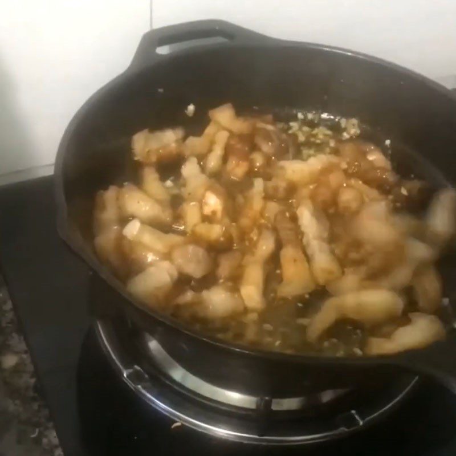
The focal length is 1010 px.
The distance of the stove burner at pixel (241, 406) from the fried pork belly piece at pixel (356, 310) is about 9.5 centimeters.
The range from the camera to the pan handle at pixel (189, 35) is 69.5 centimeters.
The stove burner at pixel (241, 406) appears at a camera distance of 64.2 centimeters.
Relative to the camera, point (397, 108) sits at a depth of 77.7 centimeters.
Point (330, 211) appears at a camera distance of 71.4 centimeters.
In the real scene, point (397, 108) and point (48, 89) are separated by 26.5 centimeters, point to point.
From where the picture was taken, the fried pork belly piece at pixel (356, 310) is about 63.4 centimeters away.
